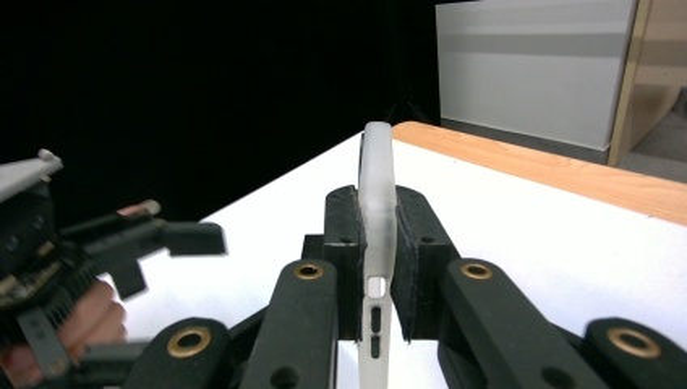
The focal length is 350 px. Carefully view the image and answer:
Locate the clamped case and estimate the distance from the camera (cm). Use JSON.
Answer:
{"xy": [376, 201], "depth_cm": 9.6}

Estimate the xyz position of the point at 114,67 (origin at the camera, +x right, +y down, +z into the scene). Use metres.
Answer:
(-0.619, -0.343, 0.945)

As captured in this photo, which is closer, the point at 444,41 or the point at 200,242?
the point at 200,242

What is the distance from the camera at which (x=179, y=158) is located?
3.677 ft

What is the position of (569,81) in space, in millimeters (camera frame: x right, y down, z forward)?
(818, -404, 1260)

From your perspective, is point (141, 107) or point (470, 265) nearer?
point (470, 265)

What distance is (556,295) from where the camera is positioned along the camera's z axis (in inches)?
10.72

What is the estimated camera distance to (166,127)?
1.07 m

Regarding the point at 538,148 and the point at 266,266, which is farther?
the point at 538,148

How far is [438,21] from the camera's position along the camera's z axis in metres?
1.55

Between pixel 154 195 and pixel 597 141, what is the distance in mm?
1572

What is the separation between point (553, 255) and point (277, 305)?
313 millimetres

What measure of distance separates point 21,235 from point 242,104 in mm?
1069

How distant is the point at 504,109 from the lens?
59.67 inches

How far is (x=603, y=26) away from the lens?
3.624 feet

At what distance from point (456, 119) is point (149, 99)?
1.33 metres

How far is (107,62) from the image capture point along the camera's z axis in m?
0.93

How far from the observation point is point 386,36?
1401mm
